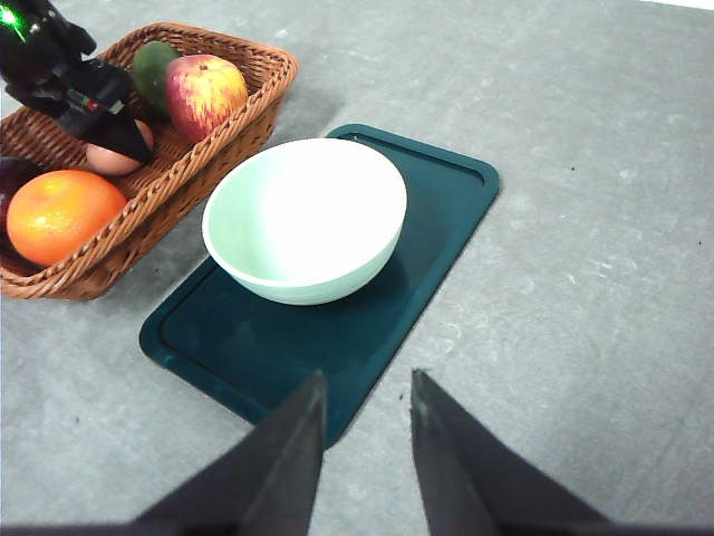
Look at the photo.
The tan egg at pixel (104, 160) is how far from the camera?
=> 42 cm
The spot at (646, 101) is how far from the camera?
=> 46 cm
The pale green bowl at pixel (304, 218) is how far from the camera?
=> 37 cm
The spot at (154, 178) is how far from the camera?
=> 45 cm
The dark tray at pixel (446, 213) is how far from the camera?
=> 39 cm
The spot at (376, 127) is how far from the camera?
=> 47 cm
